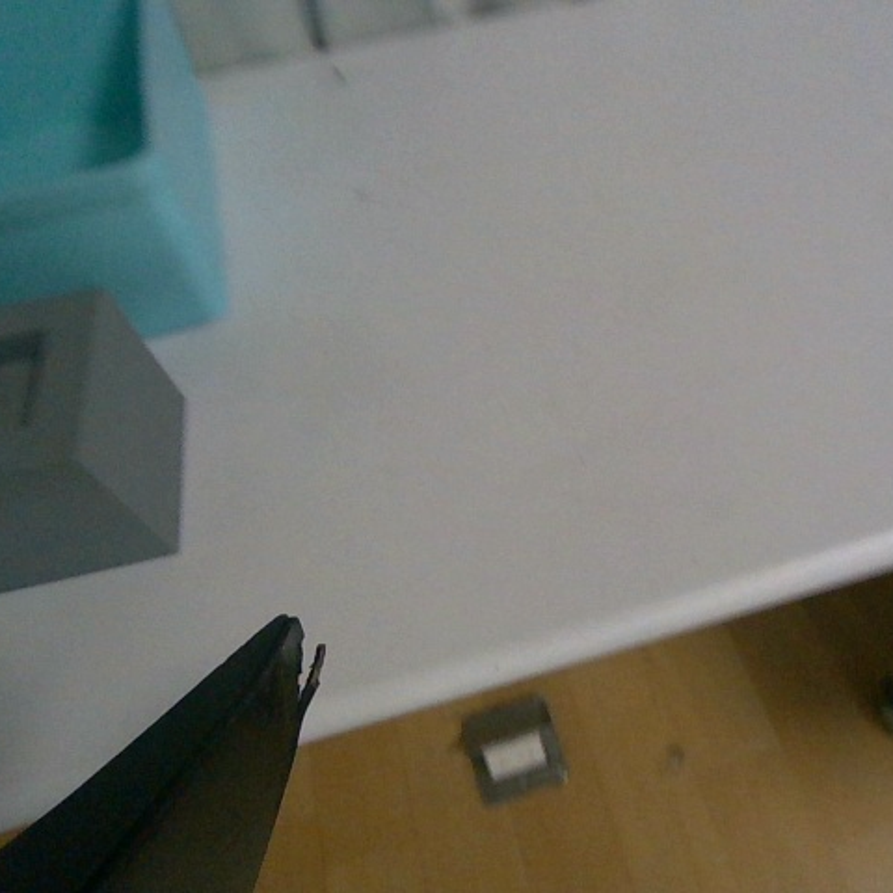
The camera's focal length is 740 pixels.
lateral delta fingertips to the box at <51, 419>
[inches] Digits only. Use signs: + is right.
-8.0
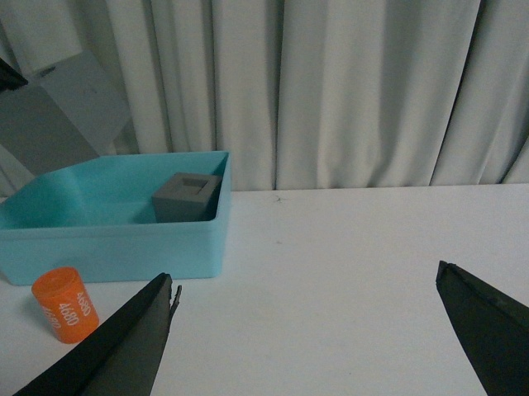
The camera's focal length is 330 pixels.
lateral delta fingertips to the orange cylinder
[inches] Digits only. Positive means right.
-8.9
